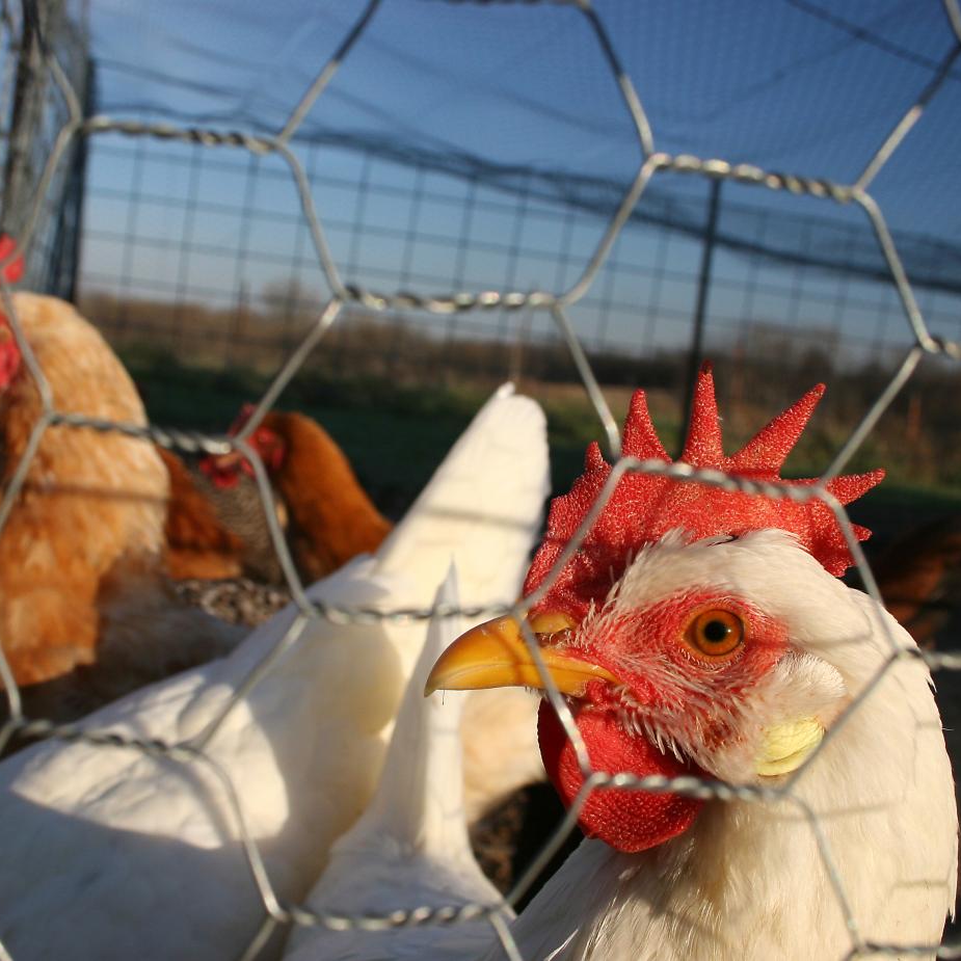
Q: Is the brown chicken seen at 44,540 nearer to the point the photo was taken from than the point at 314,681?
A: no
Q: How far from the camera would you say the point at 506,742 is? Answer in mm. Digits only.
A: 593
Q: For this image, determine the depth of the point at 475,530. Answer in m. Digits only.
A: 0.545
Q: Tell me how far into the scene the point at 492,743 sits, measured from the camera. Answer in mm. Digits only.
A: 589
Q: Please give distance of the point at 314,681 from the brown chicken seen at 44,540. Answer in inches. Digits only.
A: 7.8
